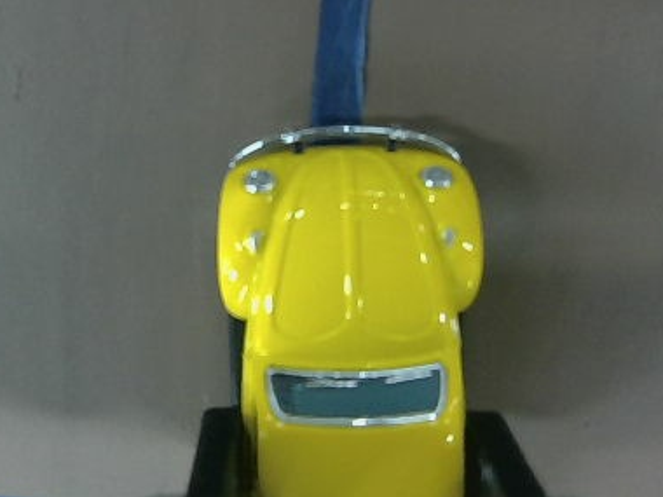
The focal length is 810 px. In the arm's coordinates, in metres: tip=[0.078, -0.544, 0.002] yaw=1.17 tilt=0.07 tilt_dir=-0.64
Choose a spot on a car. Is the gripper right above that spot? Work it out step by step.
Car: pixel (351, 271)
Spot straight below the gripper: (351, 458)
Offset right in the image ≈ -0.001 m
Offset up in the image ≈ 0.044 m
Image right, in the arm's axes = (cos(yaw), sin(yaw)) = (cos(1.17), sin(1.17)) = (0.390, 0.921)
Image up, in the arm's axes = (-sin(yaw), cos(yaw)) = (-0.921, 0.390)
Move = offset right × image right + offset up × image up = -0.001 × (0.390, 0.921) + 0.044 × (-0.921, 0.390) = (-0.041, 0.016) m
Goal = tip + move = (0.078, -0.544) + (-0.041, 0.016) = (0.037, -0.528) m
Distance to move = √((-0.041)² + 0.016²) = 0.044 m
Lined up (within 0.02 m)? 0.044 ≥ 0.02, so no
